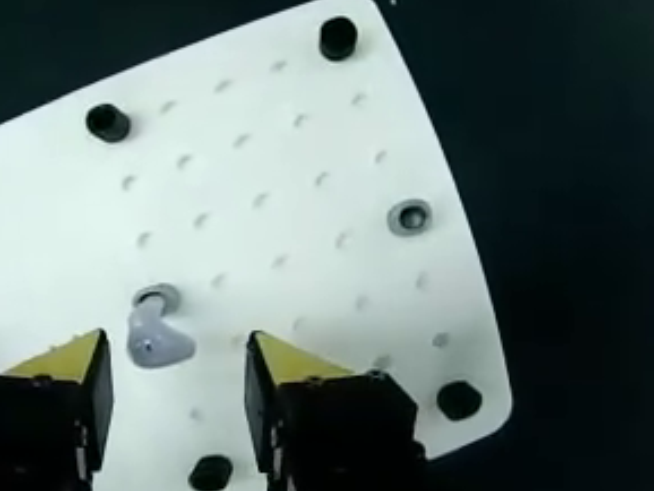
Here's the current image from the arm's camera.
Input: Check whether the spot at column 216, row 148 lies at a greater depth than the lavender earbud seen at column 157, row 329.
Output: yes
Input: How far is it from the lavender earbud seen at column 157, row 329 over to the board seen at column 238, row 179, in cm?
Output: Just about 5.5 cm.
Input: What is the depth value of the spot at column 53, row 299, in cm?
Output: Depth: 14.4 cm.
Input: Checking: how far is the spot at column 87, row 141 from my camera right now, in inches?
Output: 5.7 in, roughly.
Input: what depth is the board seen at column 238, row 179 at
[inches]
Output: Close to 5.8 in.
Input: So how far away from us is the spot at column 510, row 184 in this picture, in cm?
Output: That's 16.0 cm.
